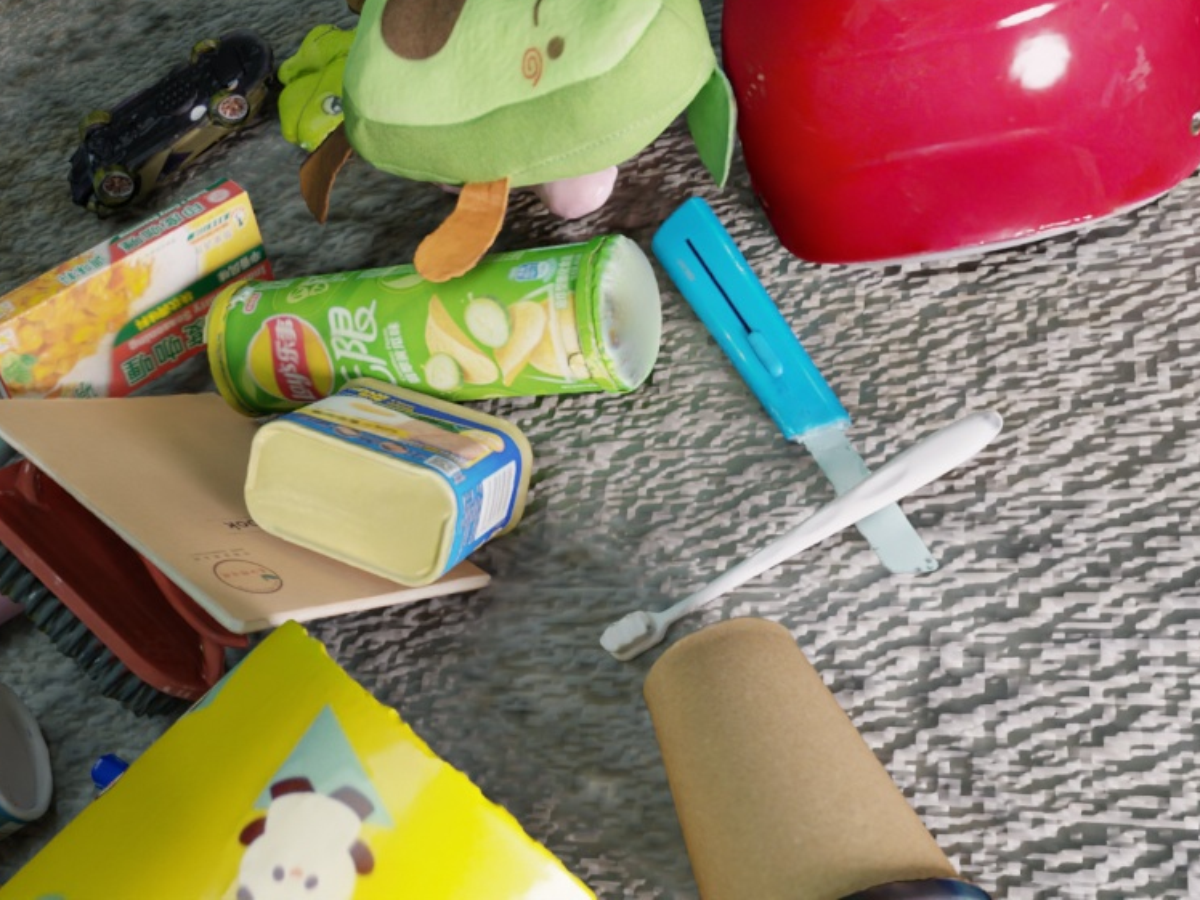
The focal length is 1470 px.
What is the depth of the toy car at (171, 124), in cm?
91.5
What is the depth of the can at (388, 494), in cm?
63.9
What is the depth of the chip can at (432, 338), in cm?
70.2
